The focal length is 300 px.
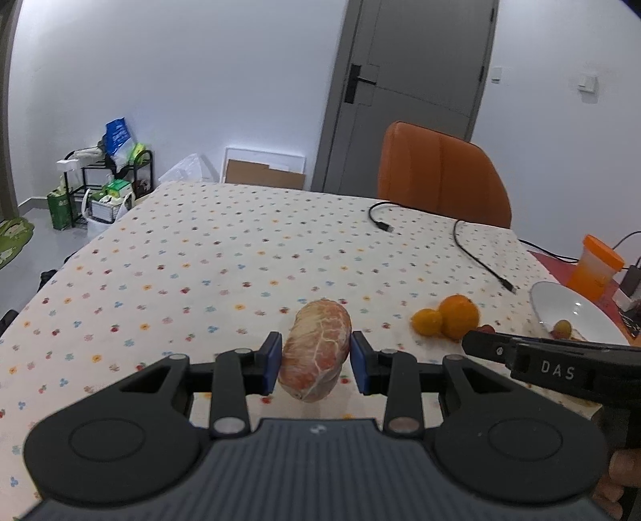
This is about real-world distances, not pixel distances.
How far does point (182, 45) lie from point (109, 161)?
800 millimetres

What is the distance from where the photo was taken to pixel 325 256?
33.4 centimetres

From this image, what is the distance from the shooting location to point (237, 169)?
1561 millimetres

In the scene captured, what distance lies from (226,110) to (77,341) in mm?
1608

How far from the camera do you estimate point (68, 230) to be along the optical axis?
1485mm

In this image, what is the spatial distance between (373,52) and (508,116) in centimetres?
78.9

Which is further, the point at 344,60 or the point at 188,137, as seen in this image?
the point at 188,137

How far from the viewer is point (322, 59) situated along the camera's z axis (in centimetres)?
130.9

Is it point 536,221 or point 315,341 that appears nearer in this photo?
point 315,341

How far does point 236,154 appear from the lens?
1.55m

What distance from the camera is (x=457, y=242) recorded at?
1.426 feet

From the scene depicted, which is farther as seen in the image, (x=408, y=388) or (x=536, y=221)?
(x=536, y=221)

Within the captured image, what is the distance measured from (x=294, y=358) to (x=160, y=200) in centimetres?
36.6

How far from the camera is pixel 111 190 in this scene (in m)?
1.29

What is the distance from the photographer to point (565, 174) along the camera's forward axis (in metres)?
0.82

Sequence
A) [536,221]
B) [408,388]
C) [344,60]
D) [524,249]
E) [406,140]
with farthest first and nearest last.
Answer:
[344,60], [536,221], [406,140], [524,249], [408,388]

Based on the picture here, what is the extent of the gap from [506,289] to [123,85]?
6.714 ft

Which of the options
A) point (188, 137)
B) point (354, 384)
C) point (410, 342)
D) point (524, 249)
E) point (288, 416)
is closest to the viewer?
point (288, 416)

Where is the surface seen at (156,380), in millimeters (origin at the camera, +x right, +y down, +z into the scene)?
(-51, 36, 80)

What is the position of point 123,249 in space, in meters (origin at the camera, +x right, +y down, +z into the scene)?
(-0.210, -0.020, 0.274)

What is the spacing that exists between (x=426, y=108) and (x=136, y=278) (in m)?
1.71

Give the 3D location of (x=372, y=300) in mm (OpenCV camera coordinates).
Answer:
(53, 31, 282)

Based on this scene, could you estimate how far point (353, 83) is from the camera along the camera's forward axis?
137.8 centimetres
